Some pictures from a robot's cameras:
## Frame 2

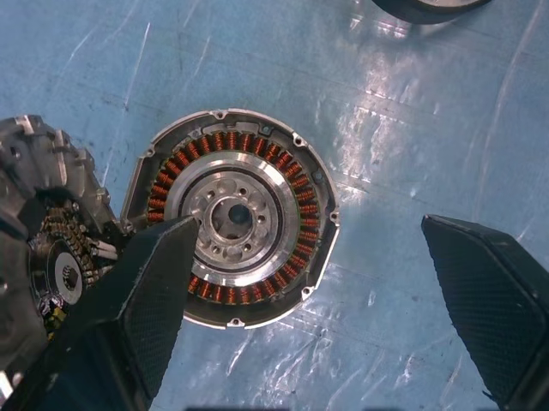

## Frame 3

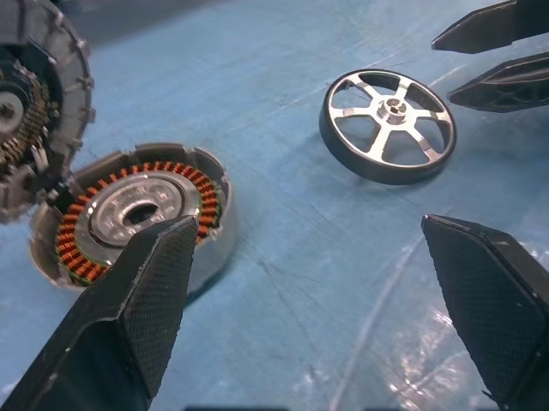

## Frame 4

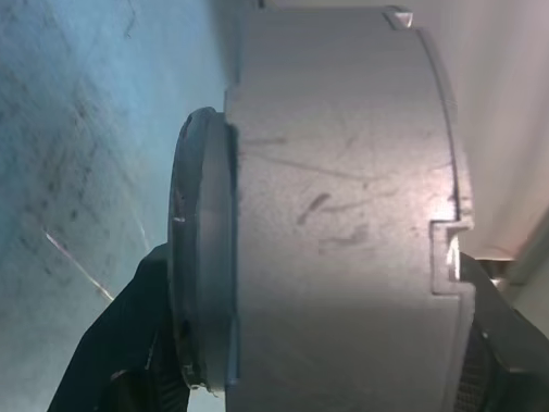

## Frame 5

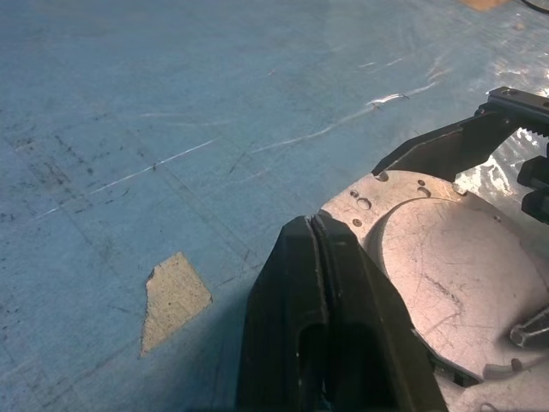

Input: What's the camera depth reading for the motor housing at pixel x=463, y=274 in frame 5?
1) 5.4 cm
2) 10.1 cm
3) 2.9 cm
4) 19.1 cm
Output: 2)
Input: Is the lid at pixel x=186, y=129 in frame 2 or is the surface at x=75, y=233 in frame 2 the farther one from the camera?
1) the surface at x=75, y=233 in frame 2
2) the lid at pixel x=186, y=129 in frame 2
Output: 2)
